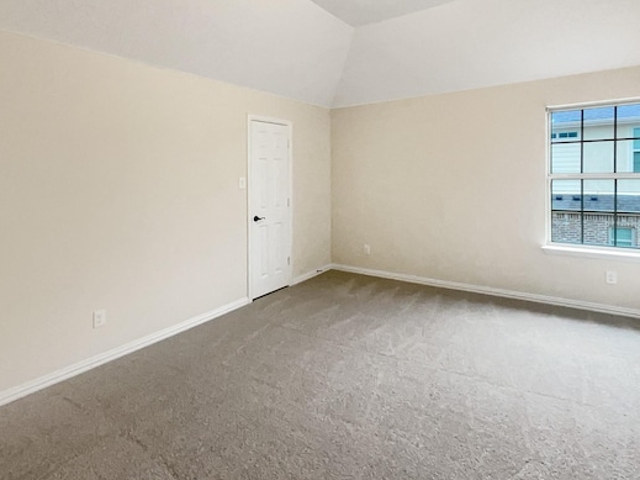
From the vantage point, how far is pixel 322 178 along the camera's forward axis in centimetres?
552

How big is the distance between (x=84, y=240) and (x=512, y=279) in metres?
4.17

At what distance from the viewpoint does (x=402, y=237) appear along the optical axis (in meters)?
5.17

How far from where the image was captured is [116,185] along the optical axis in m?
3.05

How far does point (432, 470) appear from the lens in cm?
182

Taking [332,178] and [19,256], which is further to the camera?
[332,178]

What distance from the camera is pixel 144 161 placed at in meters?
3.24

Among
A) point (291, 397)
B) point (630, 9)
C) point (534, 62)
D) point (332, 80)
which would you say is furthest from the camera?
point (332, 80)

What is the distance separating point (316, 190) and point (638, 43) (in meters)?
3.63

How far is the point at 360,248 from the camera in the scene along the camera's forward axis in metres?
5.57

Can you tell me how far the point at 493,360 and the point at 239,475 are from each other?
2.00 meters

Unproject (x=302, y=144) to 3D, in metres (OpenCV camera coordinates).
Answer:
(-0.22, -1.22, 5.09)

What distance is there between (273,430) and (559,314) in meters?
3.14

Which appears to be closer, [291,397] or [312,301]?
[291,397]

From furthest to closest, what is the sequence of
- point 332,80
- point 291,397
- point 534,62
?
point 332,80 > point 534,62 > point 291,397

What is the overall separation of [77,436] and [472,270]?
13.3 ft

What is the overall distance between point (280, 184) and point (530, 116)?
2842mm

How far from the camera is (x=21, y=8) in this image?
2382mm

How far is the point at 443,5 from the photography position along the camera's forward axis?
11.6 feet

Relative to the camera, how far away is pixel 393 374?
9.03 ft

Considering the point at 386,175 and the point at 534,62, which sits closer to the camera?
the point at 534,62

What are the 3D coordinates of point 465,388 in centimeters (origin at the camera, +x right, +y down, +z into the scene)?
(94, 96, 256)

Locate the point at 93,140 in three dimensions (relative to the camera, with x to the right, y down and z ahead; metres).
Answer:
(-1.64, -0.72, 2.89)
